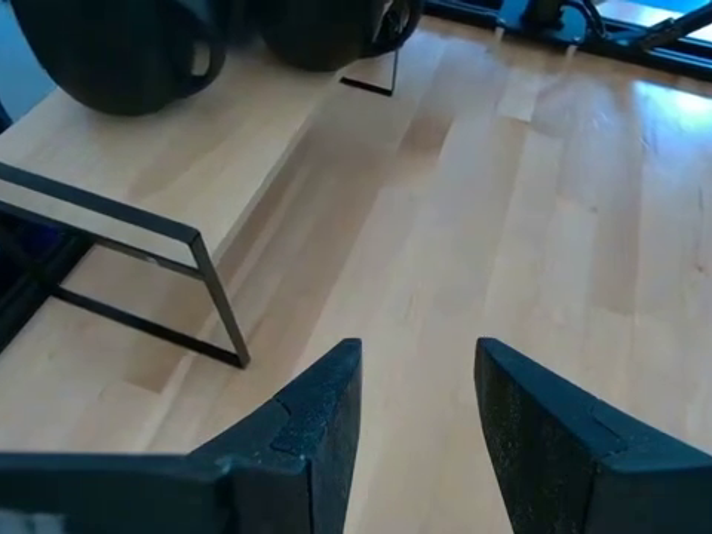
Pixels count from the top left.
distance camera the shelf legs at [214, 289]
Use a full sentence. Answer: In this image, the depth of the shelf legs at [214, 289] is roughly 12.2 in.
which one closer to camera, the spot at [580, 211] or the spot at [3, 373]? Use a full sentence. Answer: Of the spot at [580, 211] and the spot at [3, 373], the one in front from the camera's view is the spot at [3, 373].
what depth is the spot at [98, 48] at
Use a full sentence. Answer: The camera is separated from the spot at [98, 48] by 12.0 in.
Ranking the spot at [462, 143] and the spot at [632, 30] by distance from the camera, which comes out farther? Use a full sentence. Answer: Of the spot at [462, 143] and the spot at [632, 30], the more remote from the camera is the spot at [632, 30].
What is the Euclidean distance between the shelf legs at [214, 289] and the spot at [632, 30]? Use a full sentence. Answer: In the real scene, the shelf legs at [214, 289] and the spot at [632, 30] are separated by 28.0 in, point to point.
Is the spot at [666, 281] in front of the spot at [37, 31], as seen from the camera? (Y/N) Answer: N
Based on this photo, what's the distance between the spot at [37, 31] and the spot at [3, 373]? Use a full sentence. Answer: The distance of the spot at [37, 31] from the spot at [3, 373] is about 10.8 in.
